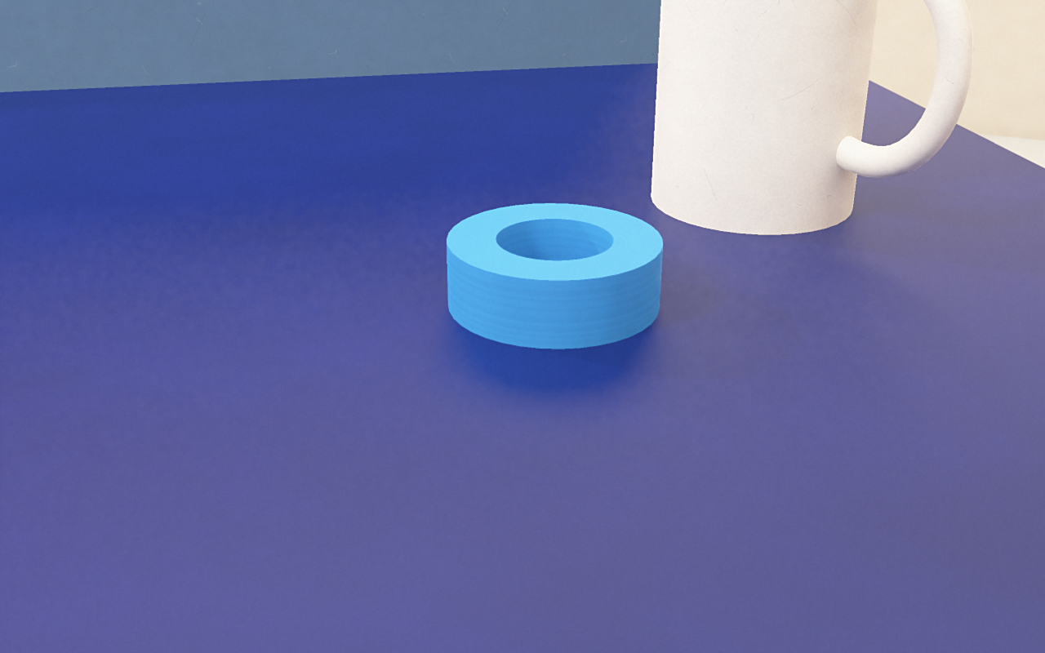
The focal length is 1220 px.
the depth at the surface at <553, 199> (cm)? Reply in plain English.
About 41.9 cm from the camera.
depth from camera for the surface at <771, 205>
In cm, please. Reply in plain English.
Around 38.5 cm.
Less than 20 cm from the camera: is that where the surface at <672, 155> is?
Nope.
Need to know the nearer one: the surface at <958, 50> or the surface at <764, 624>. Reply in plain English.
The surface at <764, 624> is closest.
